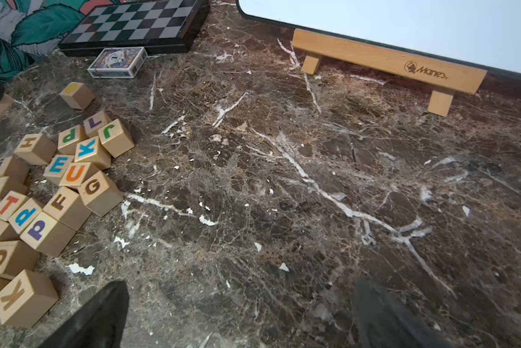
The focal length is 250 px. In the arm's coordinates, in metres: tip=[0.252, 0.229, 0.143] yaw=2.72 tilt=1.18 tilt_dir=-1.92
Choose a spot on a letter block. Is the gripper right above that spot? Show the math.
Letter block: at (26, 298)
Spot straight below the gripper: (267, 337)
Error right in the image ≈ -0.204 m
Error up in the image ≈ 0.023 m
Image right, in the arm's axes = (cos(yaw), sin(yaw)) = (cos(2.72), sin(2.72)) = (-0.912, 0.409)
Image up, in the arm's axes = (-sin(yaw), cos(yaw)) = (-0.409, -0.912)
Move = error right · image right + error up · image up = -0.204 · (-0.912, 0.409) + 0.023 · (-0.409, -0.912) = (0.177, -0.104) m
Goal = tip + move = (0.252, 0.229) + (0.177, -0.104) = (0.429, 0.125) m
Distance to move = √(0.177² + (-0.104)²) = 0.205 m
Lined up (within 0.02 m)? 0.205 ≥ 0.02, so no
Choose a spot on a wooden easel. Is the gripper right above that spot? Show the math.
Wooden easel: at (451, 77)
Spot straight below the gripper: (267, 337)
Error right in the image ≈ 0.197 m
Error up in the image ≈ 0.186 m
Image right, in the arm's axes = (cos(yaw), sin(yaw)) = (cos(2.72), sin(2.72)) = (-0.912, 0.409)
Image up, in the arm's axes = (-sin(yaw), cos(yaw)) = (-0.409, -0.912)
Move = error right · image right + error up · image up = 0.197 · (-0.912, 0.409) + 0.186 · (-0.409, -0.912) = (-0.256, -0.089) m
Goal = tip + move = (0.252, 0.229) + (-0.256, -0.089) = (-0.004, 0.140) m
Distance to move = √((-0.256)² + (-0.089)²) = 0.271 m
Lined up (within 0.02 m)? 0.271 ≥ 0.02, so no
